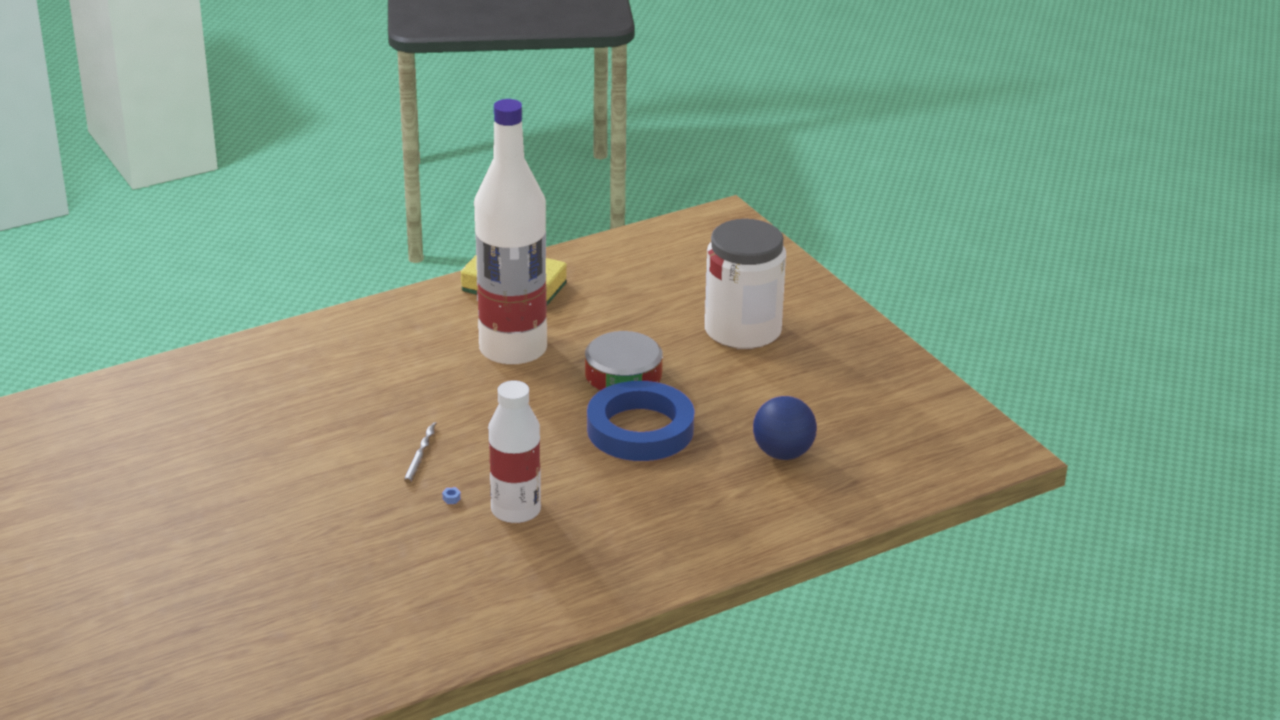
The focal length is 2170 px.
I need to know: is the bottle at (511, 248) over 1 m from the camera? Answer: Yes
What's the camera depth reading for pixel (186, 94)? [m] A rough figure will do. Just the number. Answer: 4.2
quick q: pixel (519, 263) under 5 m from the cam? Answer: Yes
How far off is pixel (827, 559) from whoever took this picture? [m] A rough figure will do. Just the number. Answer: 2.1
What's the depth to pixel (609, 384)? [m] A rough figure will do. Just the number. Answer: 2.3
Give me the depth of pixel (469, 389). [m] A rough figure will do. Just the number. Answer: 2.4
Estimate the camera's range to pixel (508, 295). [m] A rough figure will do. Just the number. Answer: 2.4
